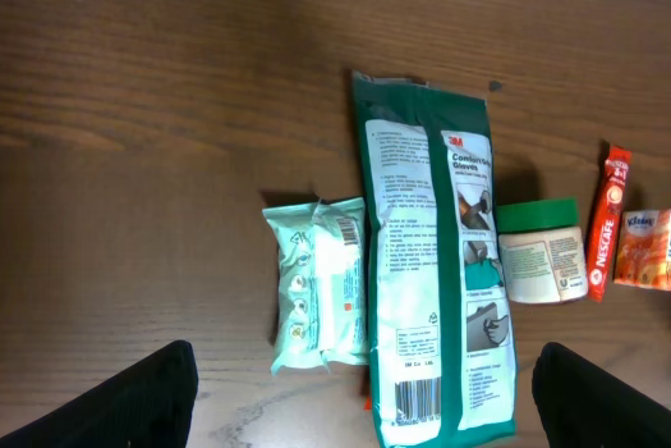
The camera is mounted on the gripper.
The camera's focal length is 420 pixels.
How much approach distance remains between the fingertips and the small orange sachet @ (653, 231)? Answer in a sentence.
The small orange sachet @ (653, 231) lies ahead of the gripper tips, along the gripper axis, by 27.2 centimetres.

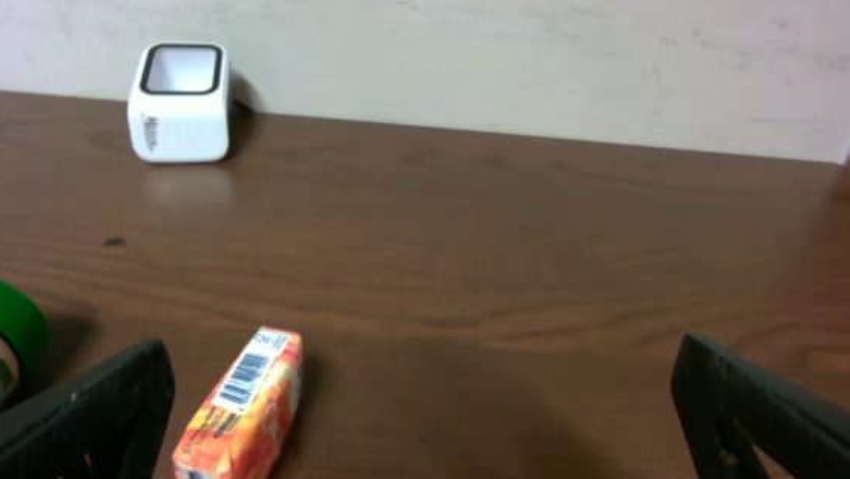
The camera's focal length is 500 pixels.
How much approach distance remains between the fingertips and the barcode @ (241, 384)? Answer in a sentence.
The barcode @ (241, 384) lies ahead of the gripper tips, along the gripper axis, by 8.9 centimetres.

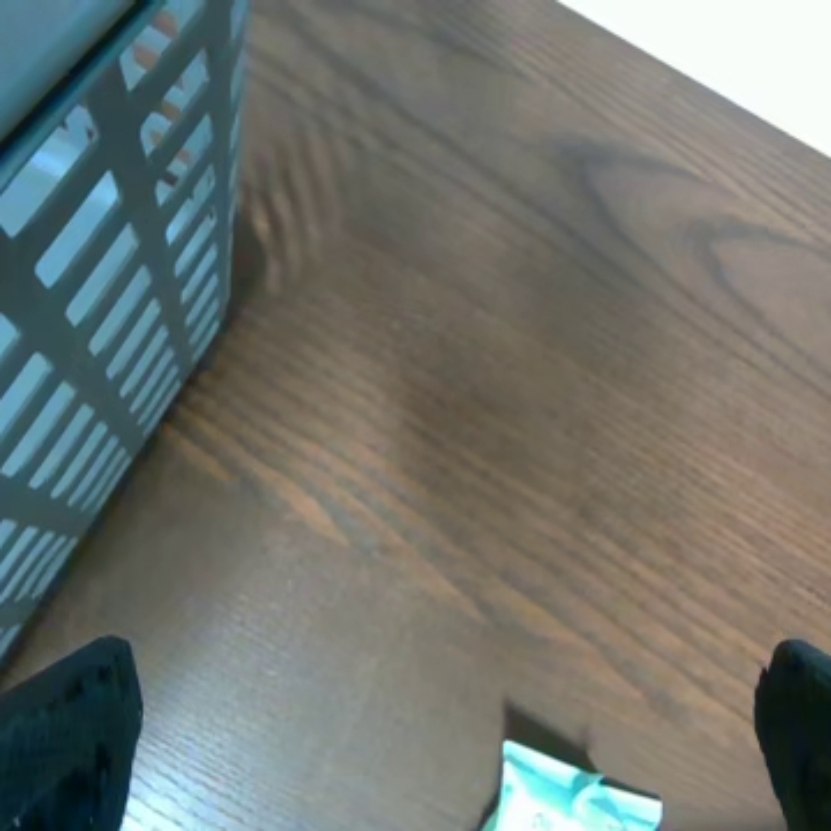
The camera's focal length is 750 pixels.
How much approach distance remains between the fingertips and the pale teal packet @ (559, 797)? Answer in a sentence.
The pale teal packet @ (559, 797) lies ahead of the gripper tips, along the gripper axis, by 14.0 centimetres.

